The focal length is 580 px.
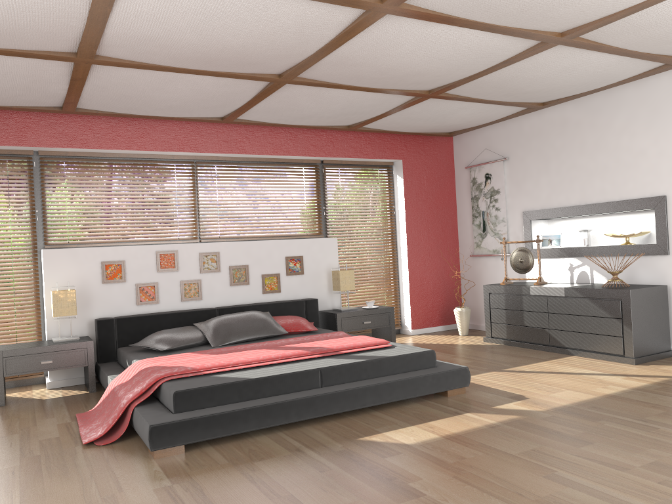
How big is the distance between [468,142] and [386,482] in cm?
528

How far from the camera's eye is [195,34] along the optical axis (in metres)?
3.32

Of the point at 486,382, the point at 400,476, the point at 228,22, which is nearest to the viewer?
the point at 400,476

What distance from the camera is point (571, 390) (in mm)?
4015

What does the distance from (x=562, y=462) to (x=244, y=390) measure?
1.76 metres

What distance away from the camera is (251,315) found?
5165 mm

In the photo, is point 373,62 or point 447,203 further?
point 447,203

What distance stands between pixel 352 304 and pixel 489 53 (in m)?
3.51

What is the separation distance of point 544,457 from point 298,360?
1751mm

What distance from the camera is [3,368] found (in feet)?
14.6

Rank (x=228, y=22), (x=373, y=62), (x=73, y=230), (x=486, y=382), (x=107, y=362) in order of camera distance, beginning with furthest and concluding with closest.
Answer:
(x=73, y=230), (x=107, y=362), (x=486, y=382), (x=373, y=62), (x=228, y=22)

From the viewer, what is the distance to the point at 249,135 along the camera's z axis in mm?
6041

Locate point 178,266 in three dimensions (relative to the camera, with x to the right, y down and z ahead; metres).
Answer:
(-1.50, 0.14, 5.56)

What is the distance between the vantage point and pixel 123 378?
158 inches

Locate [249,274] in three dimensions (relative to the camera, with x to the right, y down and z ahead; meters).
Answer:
(-0.87, 0.23, 5.90)

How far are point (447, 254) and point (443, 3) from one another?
4363mm

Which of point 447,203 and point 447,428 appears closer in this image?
point 447,428

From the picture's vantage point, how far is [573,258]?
5845 mm

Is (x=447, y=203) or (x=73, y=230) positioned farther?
(x=447, y=203)

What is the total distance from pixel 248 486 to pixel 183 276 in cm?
324

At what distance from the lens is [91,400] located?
4480 mm

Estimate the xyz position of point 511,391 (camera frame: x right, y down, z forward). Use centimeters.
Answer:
(123, 97, 406)

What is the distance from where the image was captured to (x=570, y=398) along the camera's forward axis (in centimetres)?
380
